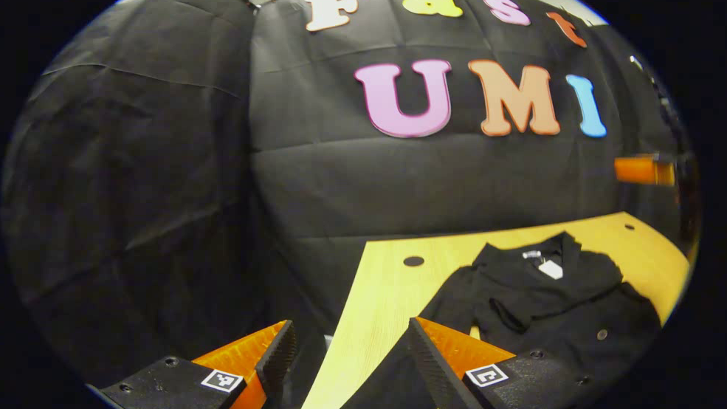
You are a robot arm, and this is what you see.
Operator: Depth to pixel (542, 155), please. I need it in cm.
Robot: 60.2 centimetres
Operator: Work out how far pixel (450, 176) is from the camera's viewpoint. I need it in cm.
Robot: 67.9 centimetres
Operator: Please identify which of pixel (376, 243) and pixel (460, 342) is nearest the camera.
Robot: pixel (460, 342)
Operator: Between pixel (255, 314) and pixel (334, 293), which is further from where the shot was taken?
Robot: pixel (334, 293)
